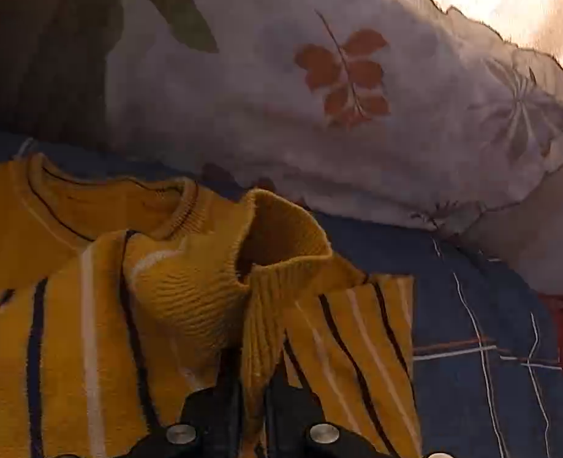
Q: please estimate depth for the surface at 117,154
I need it in centimeters.
A: 28.1 centimetres
Q: does the surface at 384,343 sit further than 15 centimetres away from the lens
Return a boolean.
A: true
Q: the depth at the surface at 214,411 (centimeters)?
A: 8.0 centimetres
Q: Find the depth of the surface at 219,425. I need it in centimeters.
A: 7.5 centimetres
Q: From this vantage point, how far off is the surface at 11,127 (centimeters)?
A: 26.3 centimetres
Q: Tell me how far into the scene the surface at 114,82 sits, measured from the camera. I need it in centimeters.
A: 23.1 centimetres
Q: The surface at 336,122 is less than 48 centimetres from camera, true? Return a boolean.
A: true
